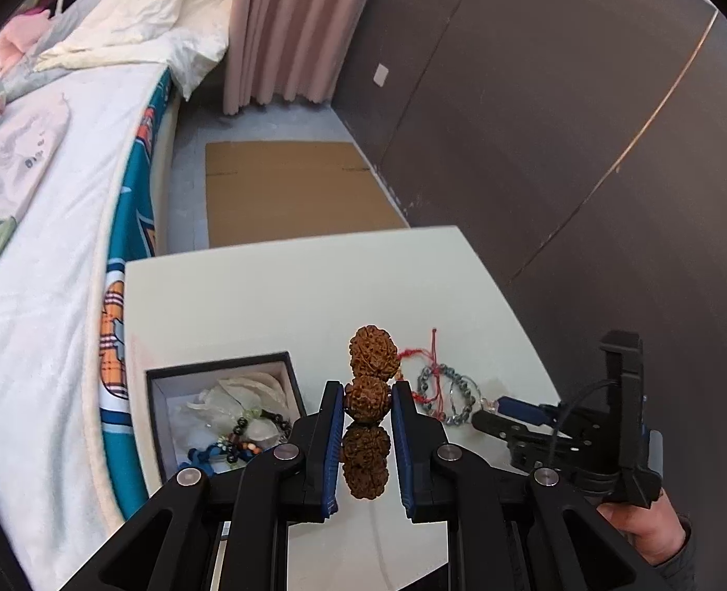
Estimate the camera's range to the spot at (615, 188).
About 19 in from the camera.

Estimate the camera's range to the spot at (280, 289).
About 12 in from the camera.

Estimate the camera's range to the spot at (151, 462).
About 7 in from the camera.

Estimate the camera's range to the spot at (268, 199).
About 41 in from the camera.

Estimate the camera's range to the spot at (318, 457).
About 3 in from the camera.

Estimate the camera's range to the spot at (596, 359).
About 23 in from the camera.

